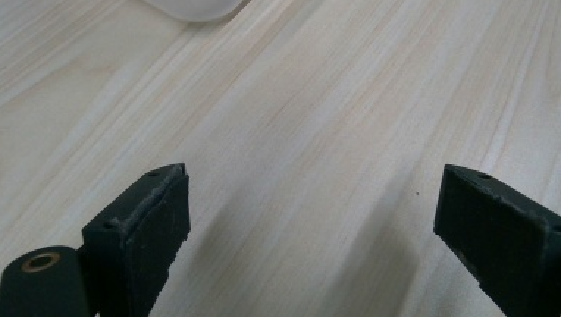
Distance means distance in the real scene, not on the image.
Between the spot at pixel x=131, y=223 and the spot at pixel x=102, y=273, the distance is 0.011 meters.
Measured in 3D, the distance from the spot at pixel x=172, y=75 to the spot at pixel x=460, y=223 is 0.126 meters.
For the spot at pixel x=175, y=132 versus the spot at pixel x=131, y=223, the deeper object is the spot at pixel x=175, y=132.
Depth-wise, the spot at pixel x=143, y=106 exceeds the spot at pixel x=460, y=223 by 0.053 meters.
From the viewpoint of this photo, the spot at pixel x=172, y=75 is 0.143 meters away.
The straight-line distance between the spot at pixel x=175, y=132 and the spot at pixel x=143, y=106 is 0.020 meters.
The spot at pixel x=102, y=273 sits 0.063 meters from the camera.
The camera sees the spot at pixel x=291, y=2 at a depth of 0.160 meters.
